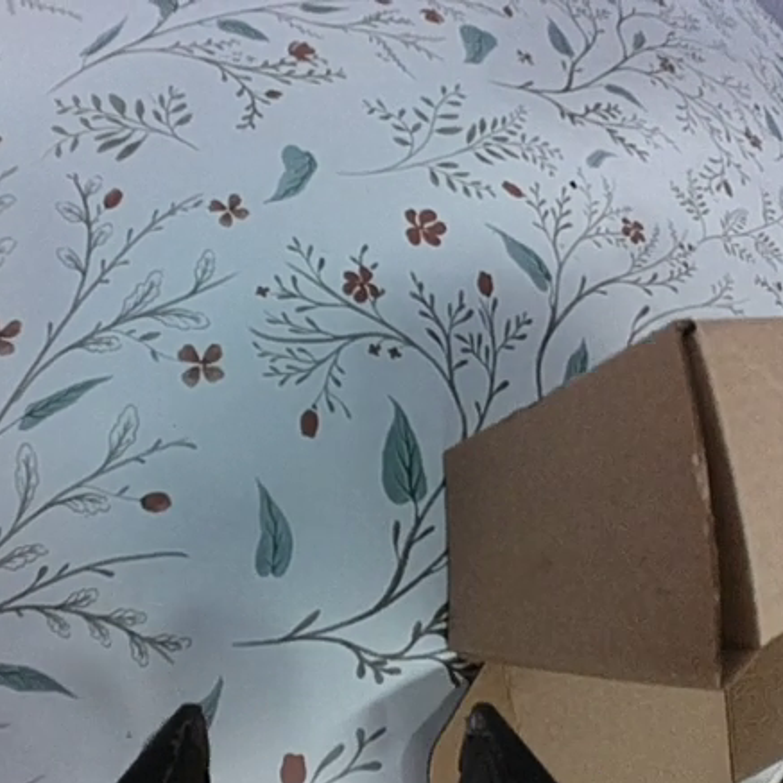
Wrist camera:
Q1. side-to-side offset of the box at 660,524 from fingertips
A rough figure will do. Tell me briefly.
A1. 6 cm right to line up with the box at 660,524.

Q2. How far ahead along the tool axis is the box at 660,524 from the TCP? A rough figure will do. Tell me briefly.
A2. Close to 2 cm.

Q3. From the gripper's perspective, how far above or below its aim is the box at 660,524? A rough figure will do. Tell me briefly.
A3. Looks like 3 cm up.

